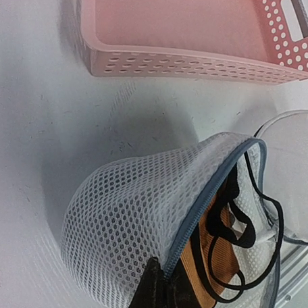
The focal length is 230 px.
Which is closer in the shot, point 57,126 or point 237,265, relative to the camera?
point 237,265

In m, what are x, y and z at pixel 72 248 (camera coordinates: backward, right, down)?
(-0.136, -0.054, 0.062)

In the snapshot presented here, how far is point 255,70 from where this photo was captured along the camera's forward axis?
228 mm

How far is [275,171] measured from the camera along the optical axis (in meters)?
0.205

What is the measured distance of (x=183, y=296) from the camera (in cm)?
6.4

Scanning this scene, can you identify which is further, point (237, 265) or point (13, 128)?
point (13, 128)

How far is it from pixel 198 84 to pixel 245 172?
0.134 meters

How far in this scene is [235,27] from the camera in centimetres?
28.8

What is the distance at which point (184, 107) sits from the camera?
0.258m

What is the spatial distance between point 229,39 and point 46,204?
12.01 inches

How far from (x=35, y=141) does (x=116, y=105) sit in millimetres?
89

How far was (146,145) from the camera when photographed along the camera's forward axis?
0.793ft

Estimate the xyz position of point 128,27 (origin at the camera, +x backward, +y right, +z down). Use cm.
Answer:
(-23.5, -3.0, -14.4)

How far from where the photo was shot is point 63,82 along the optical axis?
214 mm

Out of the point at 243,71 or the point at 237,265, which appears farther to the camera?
the point at 243,71

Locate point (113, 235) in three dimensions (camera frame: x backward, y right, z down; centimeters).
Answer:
(-11.1, -2.1, 4.1)

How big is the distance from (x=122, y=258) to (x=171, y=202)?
3.9cm

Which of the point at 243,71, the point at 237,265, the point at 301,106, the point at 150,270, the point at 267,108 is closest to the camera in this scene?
the point at 150,270

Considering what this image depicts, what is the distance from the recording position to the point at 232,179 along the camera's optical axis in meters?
0.170

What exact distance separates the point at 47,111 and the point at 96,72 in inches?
2.44

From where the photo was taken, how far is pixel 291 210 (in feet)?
0.622

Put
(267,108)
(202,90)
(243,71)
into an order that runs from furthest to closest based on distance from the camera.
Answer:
1. (267,108)
2. (202,90)
3. (243,71)

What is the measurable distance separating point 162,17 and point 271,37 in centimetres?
18.0
